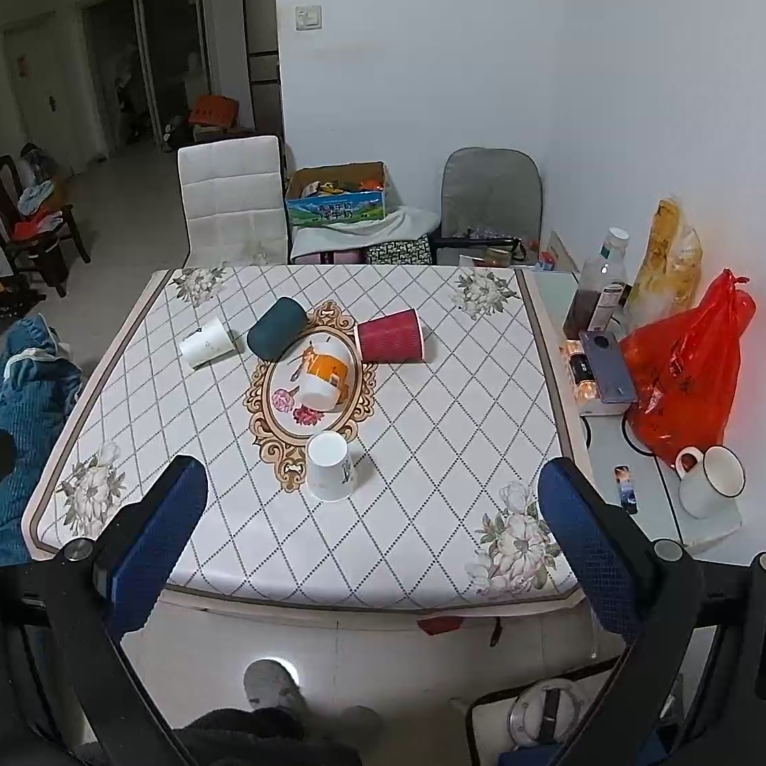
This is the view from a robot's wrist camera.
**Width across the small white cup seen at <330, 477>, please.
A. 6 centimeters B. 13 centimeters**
A. 6 centimeters

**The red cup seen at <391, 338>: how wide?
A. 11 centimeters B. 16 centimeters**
A. 11 centimeters

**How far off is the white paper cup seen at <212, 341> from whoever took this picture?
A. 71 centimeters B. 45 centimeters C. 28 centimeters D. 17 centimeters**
A. 71 centimeters

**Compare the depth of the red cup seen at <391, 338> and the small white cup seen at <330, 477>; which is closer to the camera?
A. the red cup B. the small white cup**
B. the small white cup

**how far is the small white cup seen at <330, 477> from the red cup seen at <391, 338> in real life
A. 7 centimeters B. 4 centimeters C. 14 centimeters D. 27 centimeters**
D. 27 centimeters

